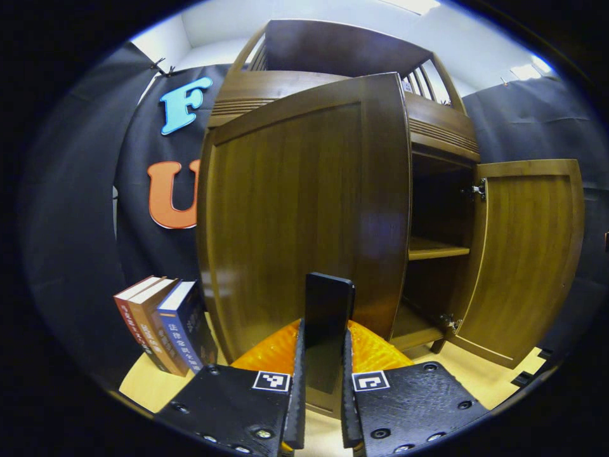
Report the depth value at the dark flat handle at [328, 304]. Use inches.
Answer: 4.4 in.
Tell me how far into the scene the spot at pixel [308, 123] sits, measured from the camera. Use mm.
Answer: 158 mm.
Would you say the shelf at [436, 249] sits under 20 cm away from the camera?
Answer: Nope.
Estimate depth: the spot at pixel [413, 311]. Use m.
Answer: 0.536 m.
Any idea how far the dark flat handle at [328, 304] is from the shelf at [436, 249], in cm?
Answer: 34.8 cm.
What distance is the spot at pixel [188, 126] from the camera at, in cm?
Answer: 63.4 cm.
